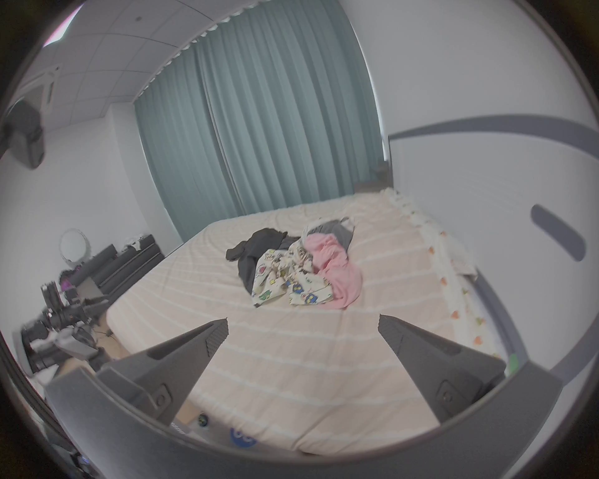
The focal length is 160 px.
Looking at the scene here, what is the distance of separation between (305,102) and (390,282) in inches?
65.57

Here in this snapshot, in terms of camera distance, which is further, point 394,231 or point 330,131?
point 330,131

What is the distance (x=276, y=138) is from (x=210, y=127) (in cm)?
87.0

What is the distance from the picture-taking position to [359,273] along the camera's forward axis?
0.460 m

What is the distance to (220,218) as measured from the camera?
6.999ft

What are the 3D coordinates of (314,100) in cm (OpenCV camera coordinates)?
(15.0, -130.6, 122.2)

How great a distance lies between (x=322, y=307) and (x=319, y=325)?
0.195ft

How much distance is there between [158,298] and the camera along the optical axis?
66.4cm

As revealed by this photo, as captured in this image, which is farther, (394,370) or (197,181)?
(197,181)

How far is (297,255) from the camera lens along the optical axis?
619mm

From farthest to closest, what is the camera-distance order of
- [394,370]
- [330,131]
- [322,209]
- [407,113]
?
1. [330,131]
2. [322,209]
3. [407,113]
4. [394,370]

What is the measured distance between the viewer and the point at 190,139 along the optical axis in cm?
162.5

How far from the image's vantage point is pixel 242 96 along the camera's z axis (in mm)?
1299

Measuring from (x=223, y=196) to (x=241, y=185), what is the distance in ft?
1.069

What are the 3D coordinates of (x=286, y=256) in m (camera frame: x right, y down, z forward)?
(-0.050, 0.070, 0.634)

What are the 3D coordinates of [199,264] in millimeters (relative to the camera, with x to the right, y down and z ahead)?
(-626, 162, 906)

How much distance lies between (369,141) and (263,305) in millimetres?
1654

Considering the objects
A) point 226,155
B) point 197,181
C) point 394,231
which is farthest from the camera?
point 197,181

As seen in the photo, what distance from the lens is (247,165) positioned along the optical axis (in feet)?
5.522

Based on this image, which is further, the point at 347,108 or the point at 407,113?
the point at 347,108

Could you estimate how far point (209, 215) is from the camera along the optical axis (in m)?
2.185

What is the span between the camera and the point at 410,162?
747 millimetres

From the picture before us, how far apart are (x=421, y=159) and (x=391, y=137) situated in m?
0.508
